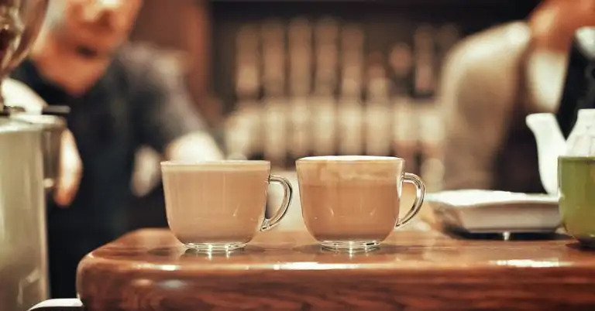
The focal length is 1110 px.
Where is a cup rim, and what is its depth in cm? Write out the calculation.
Position in the image: (213, 163)
Endpoints: (160, 163), (269, 162)
Span in the image = √((269 - 160)² + (163 - 162)²) = 109 px
Real span ≈ 9.3 cm
Depth = focal length × real span / span in the image = 1110 × 9.3 / 109 = 94.7 cm
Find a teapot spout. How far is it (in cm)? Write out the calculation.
Position in the image: (547, 148)
Endpoints: (543, 113), (553, 195)
Span in the image = √((553 - 543)² + (195 - 113)²) = 83 px
Real span ≈ 8.3 cm
Depth = focal length × real span / span in the image = 1110 × 8.3 / 83 = 111.0 cm
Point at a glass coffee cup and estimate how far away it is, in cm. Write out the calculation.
Position in the image: (220, 202)
Endpoints: (166, 203), (290, 200)
Span in the image = √((290 - 166)² + (203 - 200)²) = 124 px
Real span ≈ 10.6 cm
Depth = focal length × real span / span in the image = 1110 × 10.6 / 124 = 94.9 cm
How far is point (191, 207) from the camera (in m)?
0.944
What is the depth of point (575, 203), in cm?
97.3
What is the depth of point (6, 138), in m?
1.006
